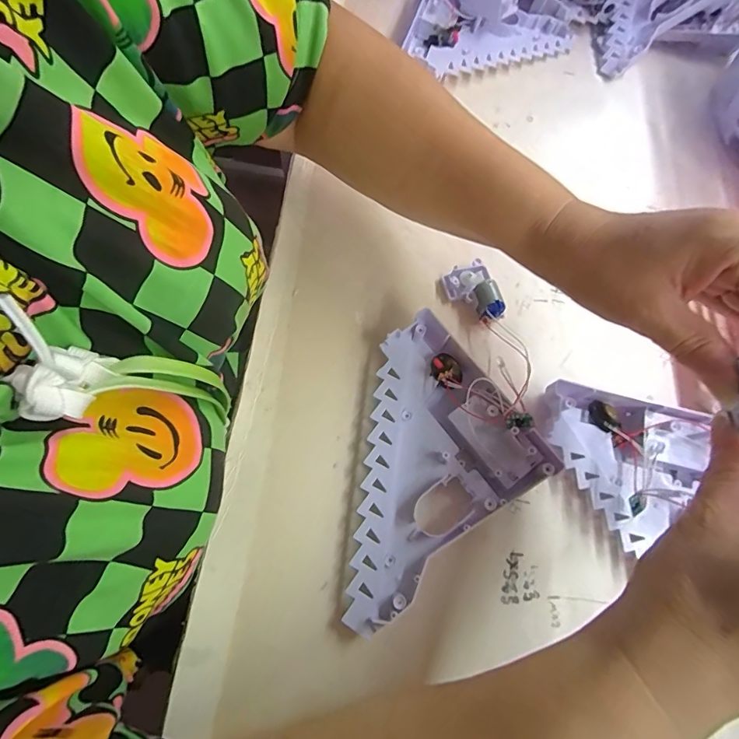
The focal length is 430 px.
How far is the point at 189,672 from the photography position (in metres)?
0.240

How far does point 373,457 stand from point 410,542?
0.181 feet

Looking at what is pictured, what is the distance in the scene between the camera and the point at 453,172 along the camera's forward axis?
243 mm

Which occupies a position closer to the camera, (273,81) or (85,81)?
(85,81)

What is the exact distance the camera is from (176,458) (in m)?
0.216

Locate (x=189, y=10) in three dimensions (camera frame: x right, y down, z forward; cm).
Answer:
(-8.4, -16.8, 20.3)

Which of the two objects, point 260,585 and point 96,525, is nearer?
point 96,525

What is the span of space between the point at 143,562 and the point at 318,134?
0.875 ft

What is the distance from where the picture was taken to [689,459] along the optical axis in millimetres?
293

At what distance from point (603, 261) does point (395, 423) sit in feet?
0.491

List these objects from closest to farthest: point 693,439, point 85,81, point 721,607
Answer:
1. point 721,607
2. point 85,81
3. point 693,439

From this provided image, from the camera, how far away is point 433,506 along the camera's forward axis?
0.281 m

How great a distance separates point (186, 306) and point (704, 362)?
24.7cm

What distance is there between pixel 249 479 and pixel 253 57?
0.243 metres

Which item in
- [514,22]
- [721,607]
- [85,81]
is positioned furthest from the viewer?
[514,22]

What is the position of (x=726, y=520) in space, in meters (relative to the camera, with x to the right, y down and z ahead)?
(0.143, 0.061, 0.174)

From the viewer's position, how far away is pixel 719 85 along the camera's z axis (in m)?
0.450

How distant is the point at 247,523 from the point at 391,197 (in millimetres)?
230

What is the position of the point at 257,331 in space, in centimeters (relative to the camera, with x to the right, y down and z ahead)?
(-8.0, -2.7, 31.1)

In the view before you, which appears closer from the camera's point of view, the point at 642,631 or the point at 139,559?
the point at 642,631

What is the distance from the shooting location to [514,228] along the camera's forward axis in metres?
0.237

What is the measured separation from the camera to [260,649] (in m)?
0.245

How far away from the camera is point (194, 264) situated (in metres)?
0.216
